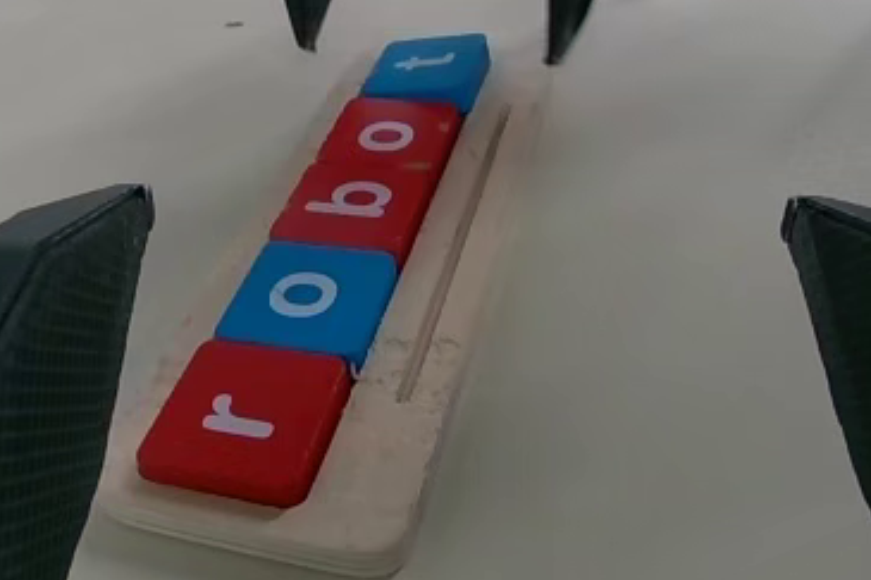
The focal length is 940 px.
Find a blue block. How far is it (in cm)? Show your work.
Position in the image: (311, 297)
Edge pixels: (244, 282), (384, 314)
Size in the image = sqrt((384 - 244)^2 + (314 - 282)^2) = 144 px
True size: about 3.3 cm
Depth = focal length * true size / size in the image = 940 * 3.3 / 144 = 21.5 cm
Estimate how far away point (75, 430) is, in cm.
8.0
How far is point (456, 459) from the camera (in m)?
0.183
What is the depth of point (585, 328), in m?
0.208
